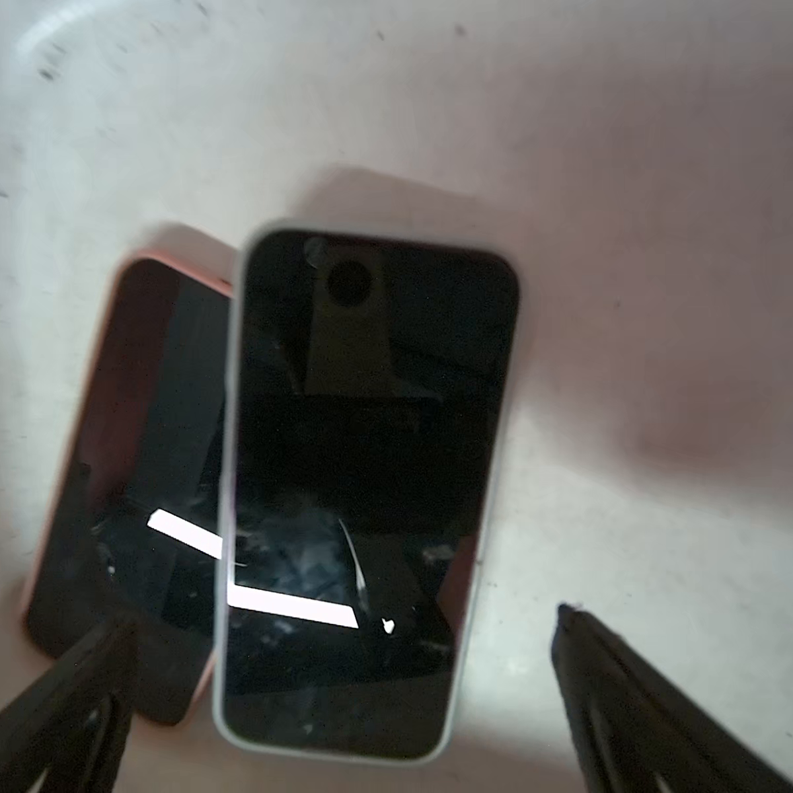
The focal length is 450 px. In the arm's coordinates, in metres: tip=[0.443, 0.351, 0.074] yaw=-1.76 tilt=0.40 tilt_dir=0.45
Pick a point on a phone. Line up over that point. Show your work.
Phone: at (329, 626)
Where the gripper would land: (377, 551)
Gap right in the image ≈ -0.015 m
Gap up in the image ≈ -0.024 m
Image right, in the arm's axes = (cos(yaw), sin(yaw)) = (cos(-1.76), sin(-1.76)) = (-0.188, -0.982)
Image up, in the arm's axes = (-sin(yaw), cos(yaw)) = (0.982, -0.188)
Move = gap right · image right + gap up · image up = -0.015 · (-0.188, -0.982) + (-0.024) · (0.982, -0.188) = (-0.021, 0.019) m
Goal = tip + move = (0.443, 0.351) + (-0.021, 0.019) = (0.422, 0.370) m
Distance to move = √((-0.021)² + 0.019²) = 0.028 m
Lined up before the move (within 0.02 m)? 0.028 ≥ 0.02, so no
